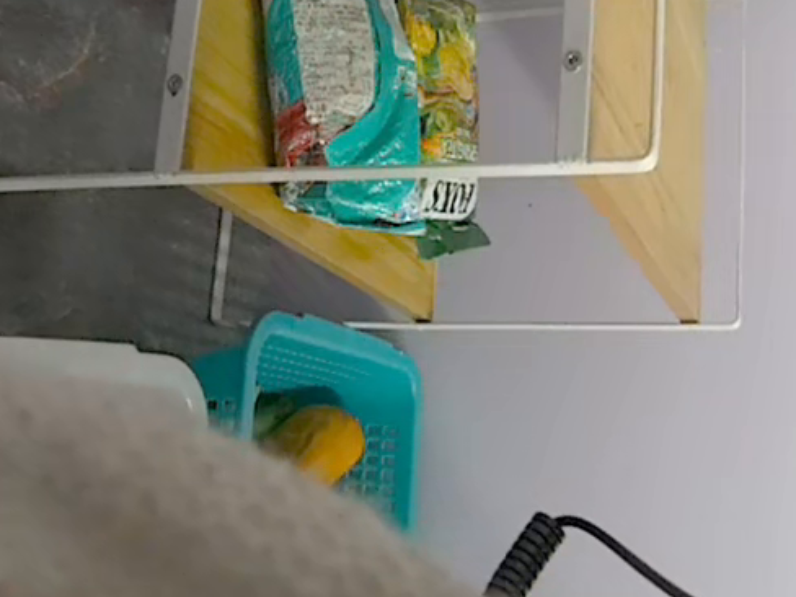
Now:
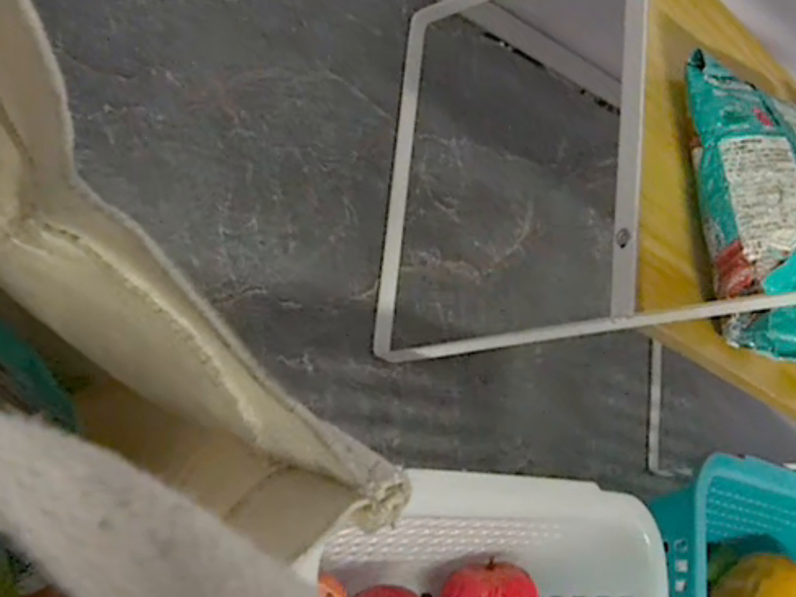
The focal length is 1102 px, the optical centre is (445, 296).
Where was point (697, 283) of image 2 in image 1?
[257, 140]
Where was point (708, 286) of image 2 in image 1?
[269, 145]
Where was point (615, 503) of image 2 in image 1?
[156, 365]
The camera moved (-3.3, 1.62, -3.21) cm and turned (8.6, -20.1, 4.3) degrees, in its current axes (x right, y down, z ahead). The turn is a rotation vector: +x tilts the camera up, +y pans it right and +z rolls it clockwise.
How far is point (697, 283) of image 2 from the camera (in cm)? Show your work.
Match in image 1: (257, 140)
Lens distortion: small, but non-square pixels can throw off triangulation
Estimated depth ≈ 54.3 cm
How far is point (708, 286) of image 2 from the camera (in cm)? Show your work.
Match in image 1: (269, 145)
Lens distortion: small, but non-square pixels can throw off triangulation
Estimated depth ≈ 55.4 cm
